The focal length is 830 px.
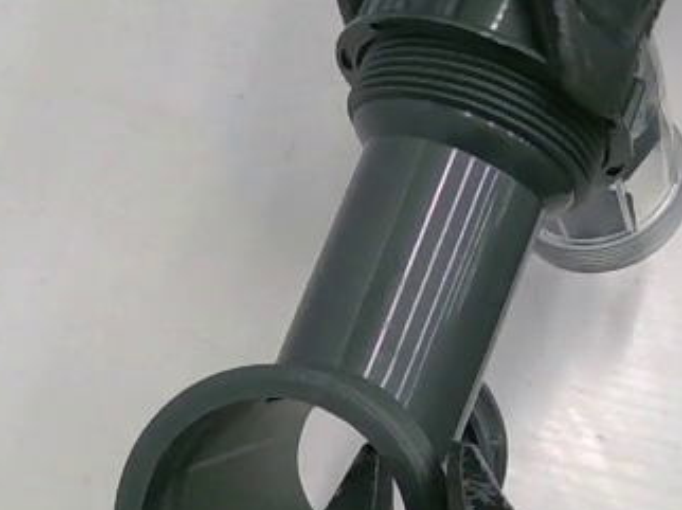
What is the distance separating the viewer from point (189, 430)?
146 mm

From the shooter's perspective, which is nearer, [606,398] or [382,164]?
[382,164]

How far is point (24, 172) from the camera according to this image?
0.415 meters

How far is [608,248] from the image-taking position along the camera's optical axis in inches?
10.43

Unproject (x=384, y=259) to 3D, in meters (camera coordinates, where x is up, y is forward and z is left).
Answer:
(-0.001, 0.157, -0.008)

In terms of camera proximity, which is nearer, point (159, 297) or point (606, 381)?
point (606, 381)

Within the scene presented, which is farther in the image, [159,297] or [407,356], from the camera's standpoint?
[159,297]

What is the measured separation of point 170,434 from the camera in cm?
14.3

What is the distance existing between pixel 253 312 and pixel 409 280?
0.220m

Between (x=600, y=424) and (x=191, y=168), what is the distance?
0.705ft

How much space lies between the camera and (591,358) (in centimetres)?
32.9

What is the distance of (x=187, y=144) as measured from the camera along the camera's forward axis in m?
0.401

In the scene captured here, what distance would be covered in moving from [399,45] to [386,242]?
0.134ft

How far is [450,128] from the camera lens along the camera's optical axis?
0.163 m

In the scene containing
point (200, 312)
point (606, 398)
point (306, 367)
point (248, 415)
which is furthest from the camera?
point (200, 312)

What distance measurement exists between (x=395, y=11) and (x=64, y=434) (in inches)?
10.57

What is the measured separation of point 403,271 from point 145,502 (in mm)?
62

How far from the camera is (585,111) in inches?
6.68

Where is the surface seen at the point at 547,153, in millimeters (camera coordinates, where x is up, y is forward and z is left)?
(20, 166, -41)

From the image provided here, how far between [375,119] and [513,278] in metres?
0.043

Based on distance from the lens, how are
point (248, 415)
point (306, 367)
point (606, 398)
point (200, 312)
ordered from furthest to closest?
point (200, 312)
point (606, 398)
point (248, 415)
point (306, 367)

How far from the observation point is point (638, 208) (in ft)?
0.829

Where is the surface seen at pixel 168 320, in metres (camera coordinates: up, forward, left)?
(-0.030, 0.375, 0.075)
